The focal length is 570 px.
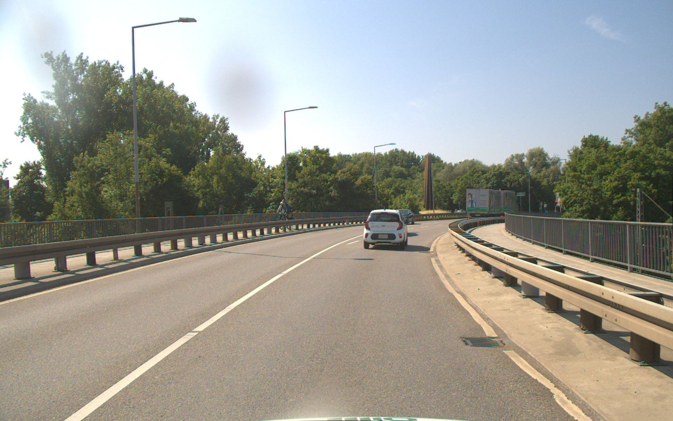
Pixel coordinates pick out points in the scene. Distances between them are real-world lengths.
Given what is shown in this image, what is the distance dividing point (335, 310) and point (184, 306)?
233 centimetres

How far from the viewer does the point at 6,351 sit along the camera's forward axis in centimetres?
583

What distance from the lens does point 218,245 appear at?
20965 millimetres

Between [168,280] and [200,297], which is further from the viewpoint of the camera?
[168,280]

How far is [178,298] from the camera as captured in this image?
9.47m

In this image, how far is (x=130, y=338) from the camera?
6548 millimetres

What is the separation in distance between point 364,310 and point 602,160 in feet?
254

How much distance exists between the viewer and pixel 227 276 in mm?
12574

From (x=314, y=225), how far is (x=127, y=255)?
951 inches

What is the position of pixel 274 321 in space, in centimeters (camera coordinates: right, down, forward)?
(-90, 146, 756)

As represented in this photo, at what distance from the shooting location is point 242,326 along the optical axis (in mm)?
7223

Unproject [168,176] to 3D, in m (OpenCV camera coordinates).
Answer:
(-21.42, -3.61, 70.00)

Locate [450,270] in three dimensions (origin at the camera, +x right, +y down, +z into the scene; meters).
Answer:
(2.61, 1.45, 13.58)

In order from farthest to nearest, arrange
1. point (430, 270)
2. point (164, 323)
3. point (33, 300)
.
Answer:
point (430, 270) → point (33, 300) → point (164, 323)

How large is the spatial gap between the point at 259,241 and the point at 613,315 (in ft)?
65.9

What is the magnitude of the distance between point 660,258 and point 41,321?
1030 centimetres

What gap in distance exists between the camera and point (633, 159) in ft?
246

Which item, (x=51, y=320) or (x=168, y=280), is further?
(x=168, y=280)

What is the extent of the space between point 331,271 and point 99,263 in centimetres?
572

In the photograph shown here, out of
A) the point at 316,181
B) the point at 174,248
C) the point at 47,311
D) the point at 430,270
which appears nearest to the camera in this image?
the point at 47,311

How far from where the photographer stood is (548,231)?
18.6 metres

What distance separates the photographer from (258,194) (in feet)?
239

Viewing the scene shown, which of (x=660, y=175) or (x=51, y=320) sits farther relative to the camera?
(x=660, y=175)
